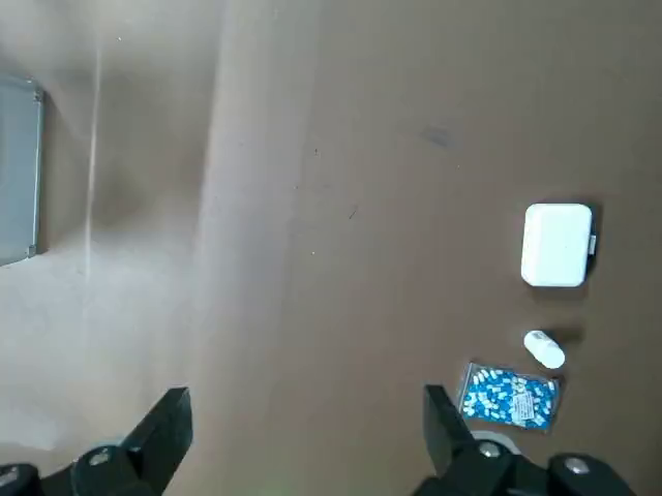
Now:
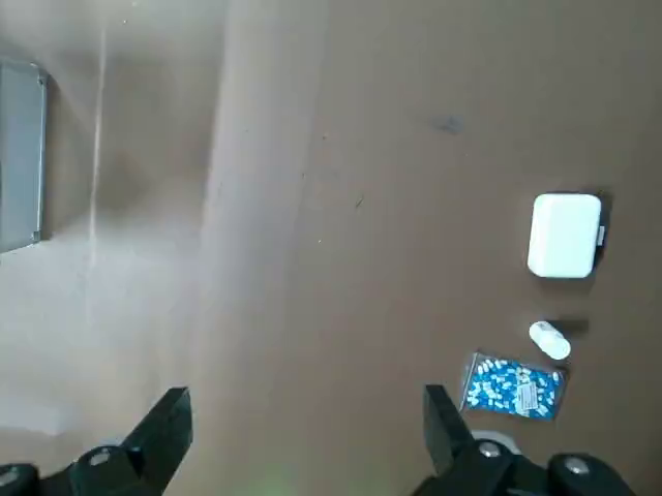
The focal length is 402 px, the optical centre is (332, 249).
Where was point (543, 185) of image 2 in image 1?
[534, 194]
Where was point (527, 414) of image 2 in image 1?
[523, 424]
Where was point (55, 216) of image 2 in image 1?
[50, 230]
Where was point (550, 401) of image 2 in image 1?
[547, 410]
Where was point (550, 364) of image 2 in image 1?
[546, 373]
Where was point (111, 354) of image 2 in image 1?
[107, 367]
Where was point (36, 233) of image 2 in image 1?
[32, 247]
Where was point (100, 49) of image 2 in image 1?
[96, 65]
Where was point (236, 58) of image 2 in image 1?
[229, 73]
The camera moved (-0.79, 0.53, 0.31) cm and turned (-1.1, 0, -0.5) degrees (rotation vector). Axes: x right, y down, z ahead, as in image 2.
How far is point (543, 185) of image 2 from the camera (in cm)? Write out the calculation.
Same point in image 1: (534, 194)
Lens distortion: small
With the camera's turn undone = (534, 194) rotated by (1.1, 0, 0.5) degrees = (535, 188)
Shift in x = 535 - 543 = -8 px, too small to triangulate
Depth ≈ 52.8 cm
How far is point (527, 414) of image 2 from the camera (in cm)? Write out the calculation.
Same point in image 1: (523, 424)
Lens distortion: small
With the camera's turn undone = (523, 424) rotated by (1.1, 0, 0.5) degrees = (520, 417)
Shift in x = 520 - 527 = -7 px, too small to triangulate
Depth ≈ 58.4 cm
